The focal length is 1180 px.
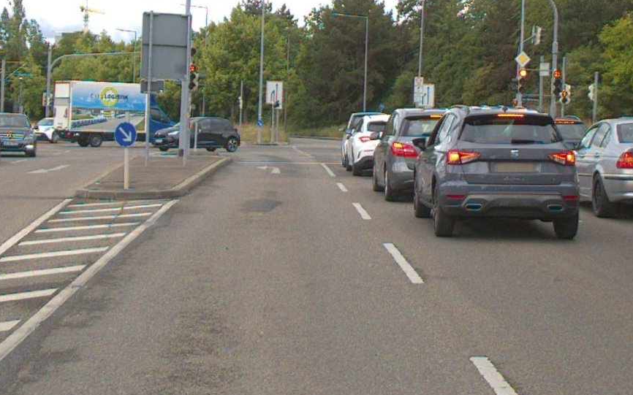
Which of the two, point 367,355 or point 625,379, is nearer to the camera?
point 625,379

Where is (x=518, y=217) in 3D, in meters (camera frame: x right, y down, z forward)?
(2.47, 0.23, 14.49)

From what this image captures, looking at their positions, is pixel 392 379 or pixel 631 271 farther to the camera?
pixel 631 271

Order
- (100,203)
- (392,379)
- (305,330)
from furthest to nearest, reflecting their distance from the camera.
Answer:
(100,203), (305,330), (392,379)

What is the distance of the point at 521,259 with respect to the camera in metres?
12.3

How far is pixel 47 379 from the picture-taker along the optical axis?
6.83 m

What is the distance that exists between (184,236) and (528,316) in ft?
19.6

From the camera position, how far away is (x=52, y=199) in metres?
20.0

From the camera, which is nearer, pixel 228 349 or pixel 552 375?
pixel 552 375

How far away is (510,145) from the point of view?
13.7 m

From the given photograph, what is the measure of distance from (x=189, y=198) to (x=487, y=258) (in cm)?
869

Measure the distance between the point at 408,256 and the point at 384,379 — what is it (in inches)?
219

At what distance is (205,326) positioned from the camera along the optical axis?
27.4ft

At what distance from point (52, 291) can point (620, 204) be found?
10.0m

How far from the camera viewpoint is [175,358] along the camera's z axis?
7268 millimetres

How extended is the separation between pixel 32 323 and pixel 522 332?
3.43 metres

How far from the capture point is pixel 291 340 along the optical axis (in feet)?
26.3

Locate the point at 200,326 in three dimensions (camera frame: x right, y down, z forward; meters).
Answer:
(-0.81, 0.86, 8.36)

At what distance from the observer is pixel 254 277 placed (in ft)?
35.2

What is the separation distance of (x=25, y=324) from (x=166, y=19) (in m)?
21.9

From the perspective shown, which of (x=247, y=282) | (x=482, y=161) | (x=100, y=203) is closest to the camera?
(x=247, y=282)

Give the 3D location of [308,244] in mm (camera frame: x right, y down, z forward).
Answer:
(-92, 502, 13265)

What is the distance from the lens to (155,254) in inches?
485
